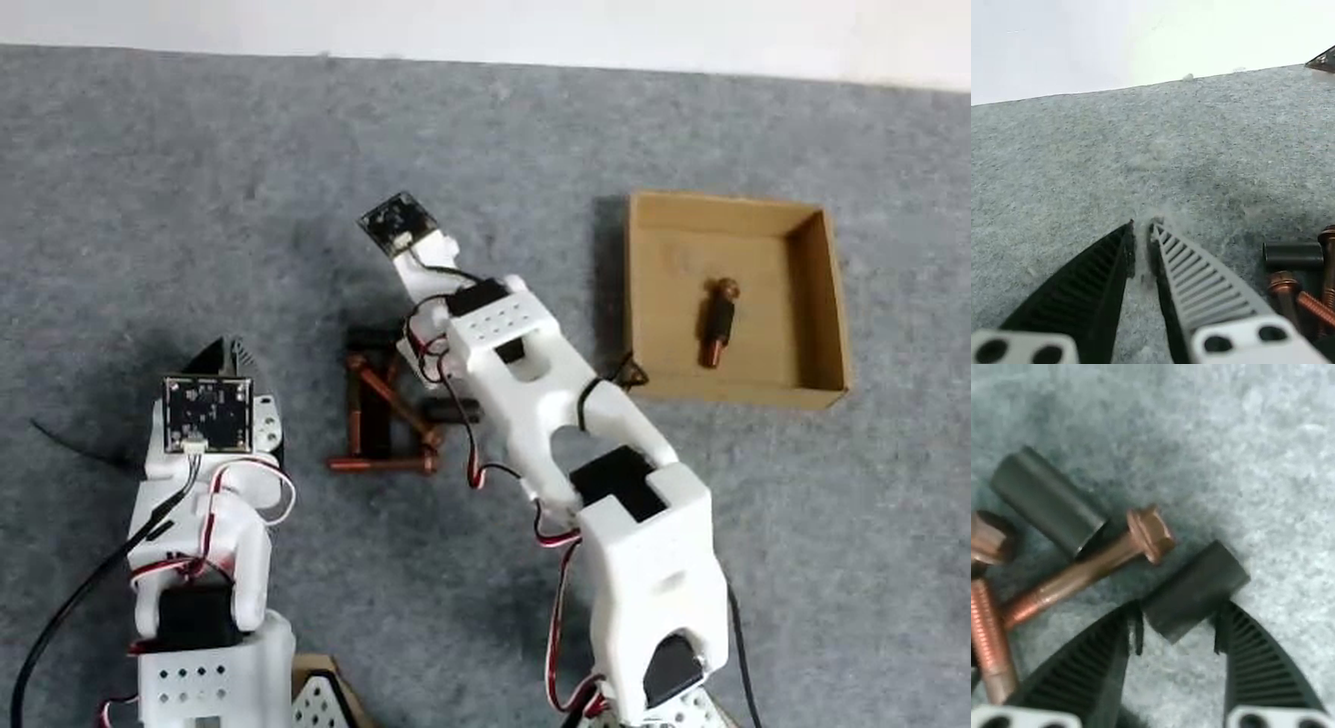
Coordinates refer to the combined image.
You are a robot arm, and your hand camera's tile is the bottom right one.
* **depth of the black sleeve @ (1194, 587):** 4 inches
